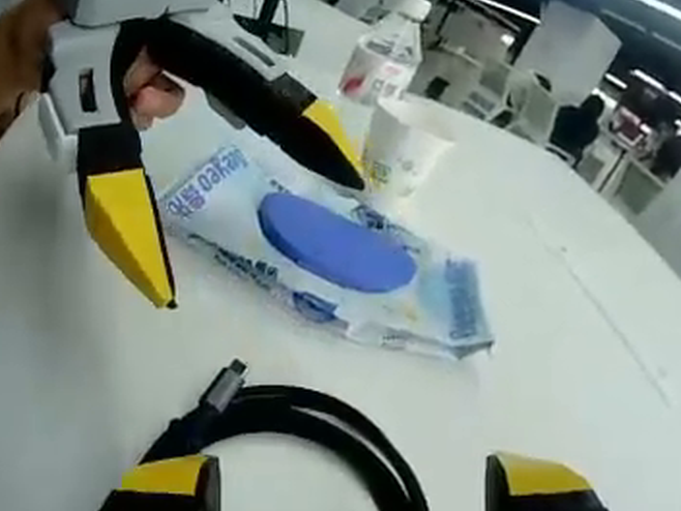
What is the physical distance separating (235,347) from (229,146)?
0.153 m

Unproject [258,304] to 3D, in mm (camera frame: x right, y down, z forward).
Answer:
(-44, 26, 217)

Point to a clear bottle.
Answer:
[385, 59]

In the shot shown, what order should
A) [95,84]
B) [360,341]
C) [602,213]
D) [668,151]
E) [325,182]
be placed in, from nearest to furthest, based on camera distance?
[95,84] → [360,341] → [325,182] → [602,213] → [668,151]

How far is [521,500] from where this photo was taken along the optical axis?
0.258ft

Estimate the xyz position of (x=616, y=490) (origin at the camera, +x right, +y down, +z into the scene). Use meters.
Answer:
(0.183, 0.153, 0.194)

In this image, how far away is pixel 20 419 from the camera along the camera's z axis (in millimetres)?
117

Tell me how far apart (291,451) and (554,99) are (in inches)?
125.03

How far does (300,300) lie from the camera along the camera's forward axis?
217 mm

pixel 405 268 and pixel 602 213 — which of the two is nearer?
pixel 405 268

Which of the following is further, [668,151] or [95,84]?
[668,151]

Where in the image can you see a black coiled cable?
(327, 409)

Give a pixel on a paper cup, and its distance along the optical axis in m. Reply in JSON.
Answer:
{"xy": [401, 146], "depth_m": 0.299}

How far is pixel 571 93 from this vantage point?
4033 millimetres

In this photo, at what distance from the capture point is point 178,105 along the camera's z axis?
0.198 m

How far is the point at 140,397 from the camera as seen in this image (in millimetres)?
150

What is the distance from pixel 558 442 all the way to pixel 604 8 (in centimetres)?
541.9

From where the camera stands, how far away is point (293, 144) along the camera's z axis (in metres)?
0.199

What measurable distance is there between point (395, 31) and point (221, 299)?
27.3 centimetres

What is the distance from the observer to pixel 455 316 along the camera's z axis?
0.809 ft
